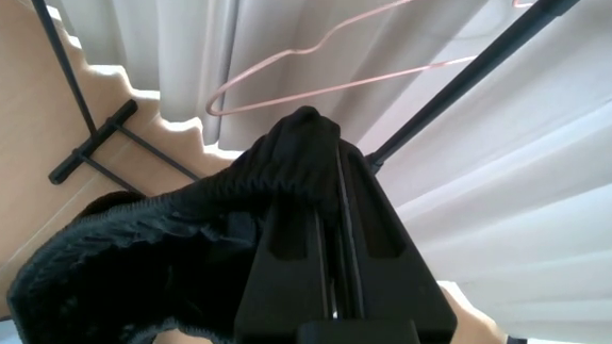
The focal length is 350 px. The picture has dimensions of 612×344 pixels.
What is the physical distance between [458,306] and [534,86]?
1038mm

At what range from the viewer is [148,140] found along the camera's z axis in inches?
49.87

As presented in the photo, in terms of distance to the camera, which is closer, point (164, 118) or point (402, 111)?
point (402, 111)

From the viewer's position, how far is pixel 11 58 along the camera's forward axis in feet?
3.98

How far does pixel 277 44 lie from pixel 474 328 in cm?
128.2

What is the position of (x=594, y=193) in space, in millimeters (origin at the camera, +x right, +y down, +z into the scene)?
(574, 42, 688)

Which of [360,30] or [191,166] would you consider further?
[191,166]

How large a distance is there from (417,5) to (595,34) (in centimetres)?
25.4

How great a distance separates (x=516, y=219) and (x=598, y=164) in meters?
0.27

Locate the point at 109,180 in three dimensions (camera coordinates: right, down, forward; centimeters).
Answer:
(-67.6, 2.9, 115.4)

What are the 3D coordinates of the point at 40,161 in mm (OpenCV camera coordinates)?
(-881, -35, 1103)

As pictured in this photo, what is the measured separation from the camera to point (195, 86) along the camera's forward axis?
1.14 metres

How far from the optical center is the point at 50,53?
1.27m

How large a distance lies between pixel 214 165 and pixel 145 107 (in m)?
0.36

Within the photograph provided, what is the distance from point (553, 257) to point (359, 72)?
705 mm

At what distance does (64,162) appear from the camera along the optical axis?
3.645ft

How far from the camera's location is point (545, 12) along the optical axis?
248 mm

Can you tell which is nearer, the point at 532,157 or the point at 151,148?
the point at 532,157

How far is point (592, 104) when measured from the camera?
55.5 cm

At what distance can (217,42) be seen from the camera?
2.781ft

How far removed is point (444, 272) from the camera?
130.3cm
